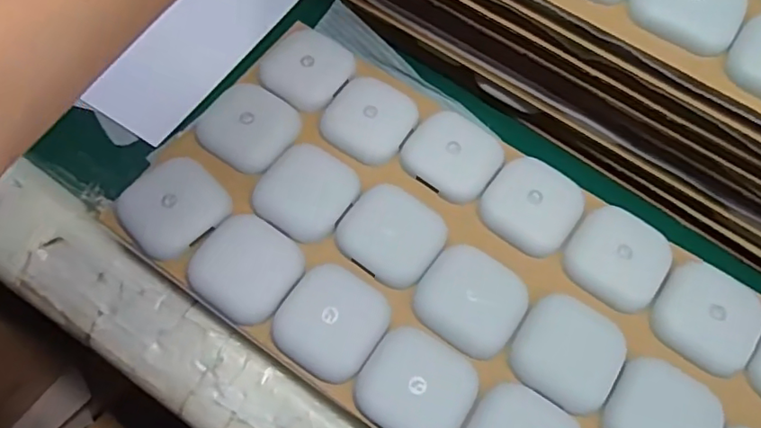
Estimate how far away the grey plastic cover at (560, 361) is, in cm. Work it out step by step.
Endpoints: (522, 323), (615, 382)
Real size ≈ 6.9 cm
Apparent size = √((615 − 522)² + (382 − 323)²) = 110 px
Focal length ≈ 570 px
Depth = focal length × real size / apparent size = 570 × 6.9 / 110 = 35.8 cm
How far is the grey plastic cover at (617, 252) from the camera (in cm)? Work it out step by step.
Endpoints: (574, 230), (660, 285)
Real size ≈ 6.9 cm
Apparent size = √((660 − 574)² + (285 − 230)²) = 102 px
Depth = focal length × real size / apparent size = 570 × 6.9 / 102 = 38.6 cm
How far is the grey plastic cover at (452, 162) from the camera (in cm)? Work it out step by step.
Endpoints: (415, 130), (489, 181)
Real size ≈ 6.6 cm
Apparent size = √((489 − 415)² + (181 − 130)²) = 90 px
Depth = focal length × real size / apparent size = 570 × 6.6 / 90 = 41.8 cm
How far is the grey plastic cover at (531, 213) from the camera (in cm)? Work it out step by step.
Endpoints: (491, 181), (569, 234)
Real size ≈ 6.7 cm
Apparent size = √((569 − 491)² + (234 − 181)²) = 94 px
Depth = focal length × real size / apparent size = 570 × 6.7 / 94 = 40.6 cm
